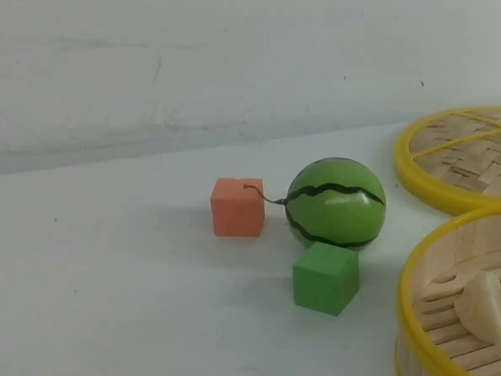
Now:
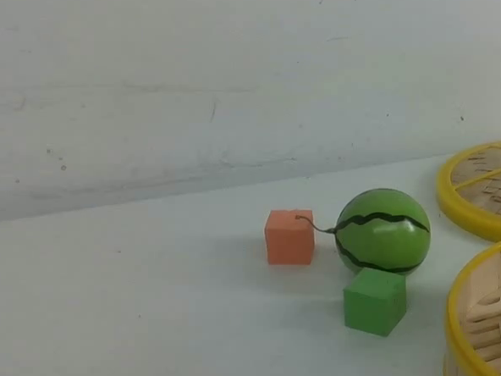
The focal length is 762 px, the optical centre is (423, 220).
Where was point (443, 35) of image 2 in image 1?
out of view
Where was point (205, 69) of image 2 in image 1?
[148, 26]
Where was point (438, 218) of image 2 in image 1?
[395, 189]
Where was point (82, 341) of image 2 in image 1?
[11, 317]
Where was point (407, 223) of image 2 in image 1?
[361, 195]
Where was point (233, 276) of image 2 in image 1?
[177, 248]
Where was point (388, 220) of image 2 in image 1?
[341, 192]
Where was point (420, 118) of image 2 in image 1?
[378, 83]
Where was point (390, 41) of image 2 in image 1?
[348, 1]
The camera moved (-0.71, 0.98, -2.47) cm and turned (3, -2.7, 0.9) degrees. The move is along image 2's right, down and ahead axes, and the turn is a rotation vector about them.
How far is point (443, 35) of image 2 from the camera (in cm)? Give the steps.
Same point in image 1: out of view, so can't triangulate
Depth by eye ≈ 76.0 cm
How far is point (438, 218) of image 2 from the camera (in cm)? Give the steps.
Same point in image 1: (395, 189)
Lens distortion: small
With the camera's turn undone = (395, 189) rotated by (-3, 2.7, -0.9) degrees = (431, 229)
Shift in y = 229 − 218 = 11 px
Pixels from centre = 229 − 220 = 9 px
Depth = (focal length × move down − pixels from centre × move ahead) ÷ shift = (762 × 0.98 − 9 × (-2.47)) ÷ 11 = (746.76 − (-22.23)) ÷ 11 = 768.99 ÷ 11 = 69.9 cm
